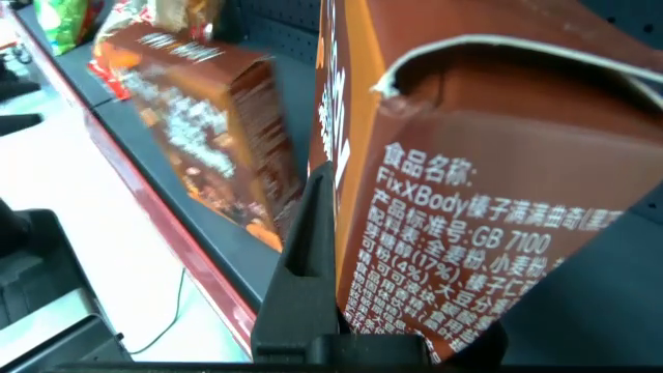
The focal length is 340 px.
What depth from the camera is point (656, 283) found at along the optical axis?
0.881 feet

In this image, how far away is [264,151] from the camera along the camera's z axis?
0.222m

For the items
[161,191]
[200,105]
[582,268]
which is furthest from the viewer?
[161,191]

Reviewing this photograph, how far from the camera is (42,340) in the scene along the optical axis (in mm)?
380

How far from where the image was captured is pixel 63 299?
1.369ft

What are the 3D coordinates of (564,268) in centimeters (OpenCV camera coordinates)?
(19.8, 6.8, 28.3)

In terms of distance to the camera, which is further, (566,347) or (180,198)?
(180,198)

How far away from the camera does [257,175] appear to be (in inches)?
8.97

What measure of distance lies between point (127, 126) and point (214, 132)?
33.9 centimetres

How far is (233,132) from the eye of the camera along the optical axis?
0.657 feet

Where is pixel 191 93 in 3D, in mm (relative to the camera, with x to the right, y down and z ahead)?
(-81, -55, 201)

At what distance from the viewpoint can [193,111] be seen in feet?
0.705

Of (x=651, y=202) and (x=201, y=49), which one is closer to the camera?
(x=201, y=49)

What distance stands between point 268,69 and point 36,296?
17.43 inches

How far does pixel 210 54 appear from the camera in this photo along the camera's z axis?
199mm

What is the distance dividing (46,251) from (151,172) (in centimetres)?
21.4

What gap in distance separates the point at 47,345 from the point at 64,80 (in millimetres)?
448

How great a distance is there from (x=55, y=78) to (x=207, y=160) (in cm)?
58.0

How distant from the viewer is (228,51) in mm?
198

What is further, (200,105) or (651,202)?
(651,202)

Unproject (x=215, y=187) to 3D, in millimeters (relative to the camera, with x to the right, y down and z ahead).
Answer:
(-96, 0, 290)

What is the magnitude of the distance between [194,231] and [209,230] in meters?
0.019

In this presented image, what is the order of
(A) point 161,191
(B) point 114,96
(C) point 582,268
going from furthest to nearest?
(B) point 114,96 > (A) point 161,191 > (C) point 582,268
